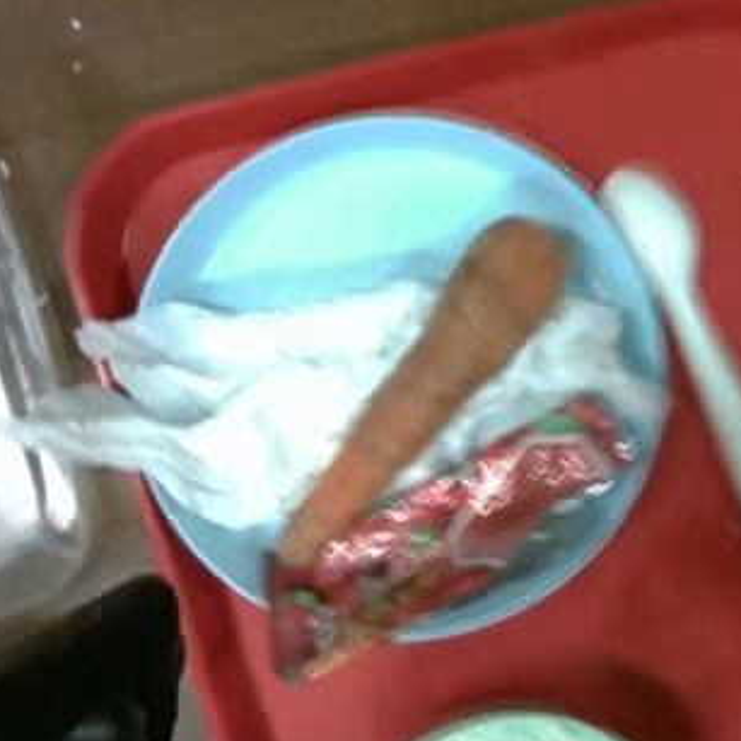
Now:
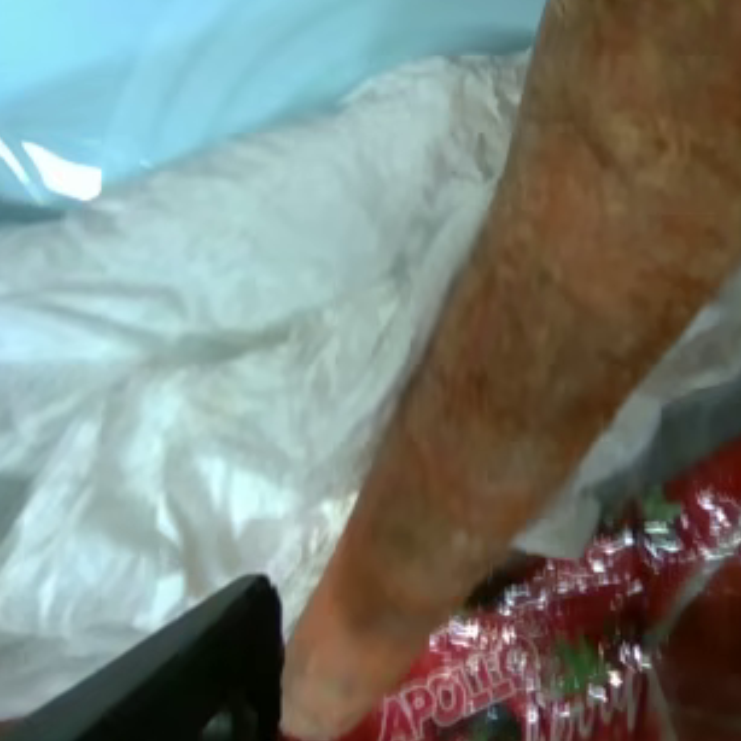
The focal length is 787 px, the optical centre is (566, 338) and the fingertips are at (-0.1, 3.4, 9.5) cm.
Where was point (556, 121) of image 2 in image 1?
[448, 306]
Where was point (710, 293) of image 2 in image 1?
[494, 372]
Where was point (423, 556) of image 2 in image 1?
[373, 455]
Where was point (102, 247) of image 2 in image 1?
[271, 325]
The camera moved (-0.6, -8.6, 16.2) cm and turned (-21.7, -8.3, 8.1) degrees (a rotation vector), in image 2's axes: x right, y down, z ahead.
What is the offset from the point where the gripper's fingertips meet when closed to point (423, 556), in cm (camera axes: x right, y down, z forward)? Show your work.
Match in image 1: (373, 455)
Lens distortion: small
Without the rotation = (373, 455) rotated by (21.7, 8.3, -8.1) degrees = (487, 172)
Shift in y = 172 − 556 = -384 px
Pixels from centre = 172 − 338 = -166 px
Depth = (focal length × move down − pixels from centre × move ahead) ÷ shift = (787 × (-8.6) − (-166) × 16.2) ÷ (-384) = (-6768.2 − (-2689.2)) ÷ (-384) = -4079 ÷ (-384) = 10.6 cm
Right of the camera = (x − centre x) × depth ÷ focal length = (423 − 566) × 10.6 ÷ 787 = -1.9 cm
Down from the camera = (y − centre y) × depth ÷ focal length = (556 − 338) × 10.6 ÷ 787 = 2.9 cm
From the fingertips = (right, down, depth) − fingertips = (-1.9, 2.9, 10.6) − (-0.1, 3.4, 9.5) = (-1.8, -0.5, 1.1) cm
Would the fingertips close on that exact spot? maybe
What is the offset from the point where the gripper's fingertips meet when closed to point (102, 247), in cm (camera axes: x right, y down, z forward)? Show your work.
Match in image 1: (271, 325)
Lens distortion: small
Without the rotation = (271, 325) rotated by (21.7, 8.3, -8.1) degrees = (360, 55)
Shift in x = 360 − 102 = 258 px
Pixels from centre = 360 − 566 = -206 px
Depth = (focal length × move right − pixels from centre × move ahead) ÷ shift = (787 × (-0.6) − (-206) × 16.2) ÷ 258 = (-472.2 − (-3337.2)) ÷ 258 = 2865 ÷ 258 = 11.1 cm
Right of the camera = (x − centre x) × depth ÷ focal length = (102 − 566) × 11.1 ÷ 787 = -6.5 cm
Down from the camera = (y − centre y) × depth ÷ focal length = (247 − 338) × 11.1 ÷ 787 = -1.3 cm
From the fingertips = (right, down, depth) − fingertips = (-6.5, -1.3, 11.1) − (-0.1, 3.4, 9.5) = (-6.4, -4.7, 1.6) cm
Would the fingertips close on that exact spot? no
